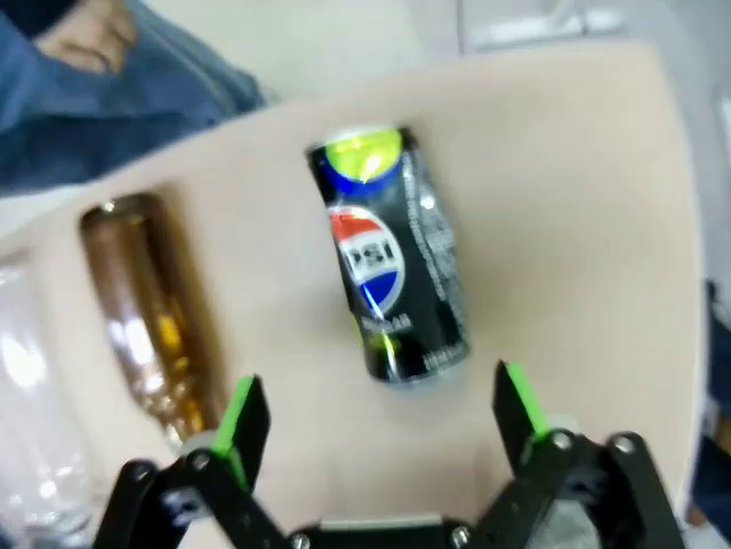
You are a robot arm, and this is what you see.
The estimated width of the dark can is 54 mm.
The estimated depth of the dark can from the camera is 174 mm.
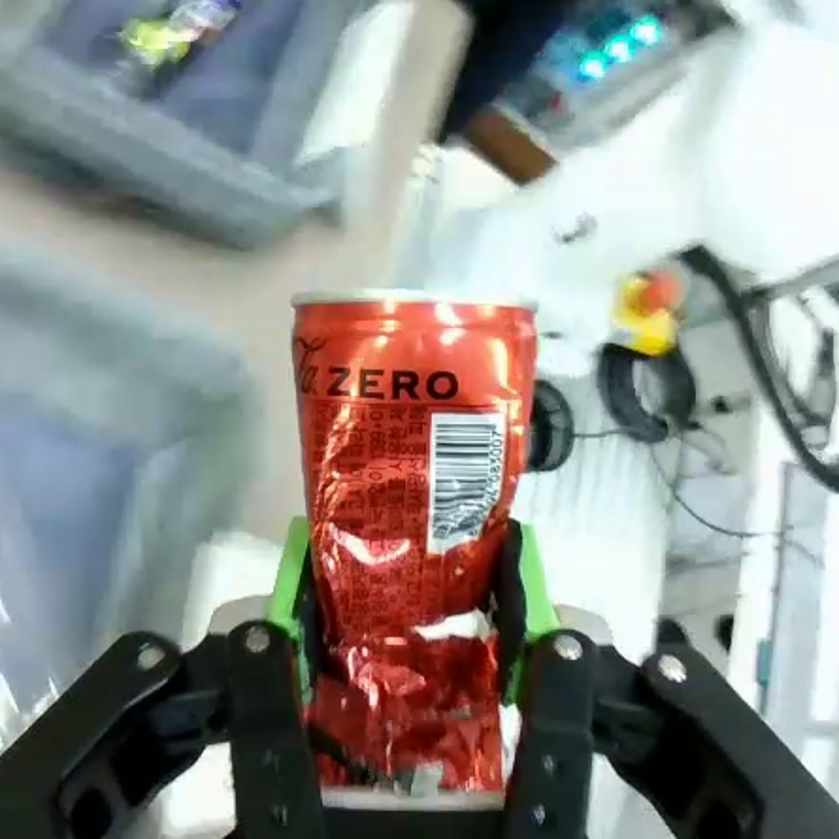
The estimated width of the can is 42 mm.
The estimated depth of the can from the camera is 121 mm.
